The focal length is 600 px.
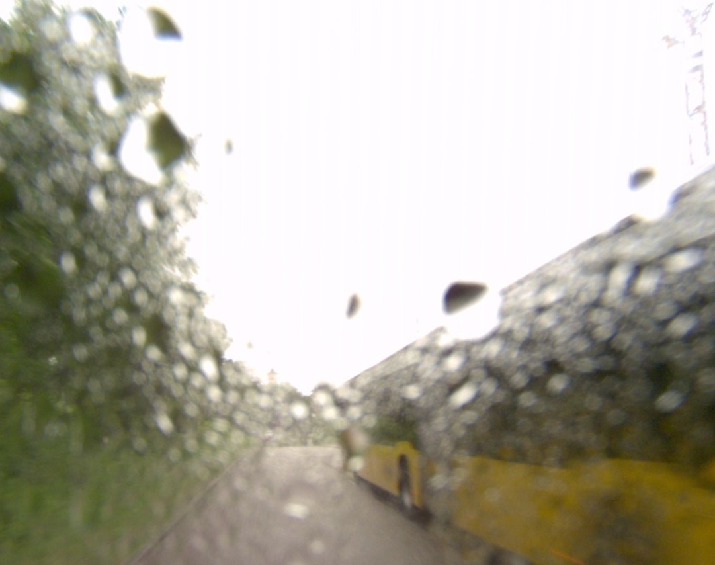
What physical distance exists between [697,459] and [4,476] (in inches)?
414

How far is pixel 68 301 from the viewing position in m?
8.70

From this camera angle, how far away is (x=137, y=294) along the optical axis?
10.3m

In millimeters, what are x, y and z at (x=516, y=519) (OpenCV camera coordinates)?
(1361, 2042, 5238)

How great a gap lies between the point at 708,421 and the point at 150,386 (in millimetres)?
17166

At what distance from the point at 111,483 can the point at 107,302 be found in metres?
4.63

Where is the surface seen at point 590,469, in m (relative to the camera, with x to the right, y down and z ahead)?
(1.61, 1.33, 4.42)

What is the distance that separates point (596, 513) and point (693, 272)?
1611 mm

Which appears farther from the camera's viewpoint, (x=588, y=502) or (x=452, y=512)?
(x=452, y=512)

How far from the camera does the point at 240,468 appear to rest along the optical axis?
905 inches

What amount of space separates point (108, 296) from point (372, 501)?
681 centimetres

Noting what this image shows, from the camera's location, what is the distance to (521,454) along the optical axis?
596cm

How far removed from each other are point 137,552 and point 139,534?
47.8 inches

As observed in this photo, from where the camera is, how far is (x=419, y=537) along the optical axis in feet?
27.3

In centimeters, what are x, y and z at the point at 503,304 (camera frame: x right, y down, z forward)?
(123, 24, 579)

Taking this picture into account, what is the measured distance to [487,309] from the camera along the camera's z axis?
641cm

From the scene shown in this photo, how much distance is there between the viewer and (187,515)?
996 cm

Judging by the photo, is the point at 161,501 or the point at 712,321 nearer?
the point at 712,321

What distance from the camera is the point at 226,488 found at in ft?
49.6

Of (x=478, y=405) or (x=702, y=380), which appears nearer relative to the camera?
(x=478, y=405)

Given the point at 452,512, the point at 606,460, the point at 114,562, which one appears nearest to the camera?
the point at 606,460

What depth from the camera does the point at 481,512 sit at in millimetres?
6135

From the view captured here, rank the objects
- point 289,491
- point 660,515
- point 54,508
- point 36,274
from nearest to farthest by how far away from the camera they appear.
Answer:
point 660,515, point 36,274, point 54,508, point 289,491
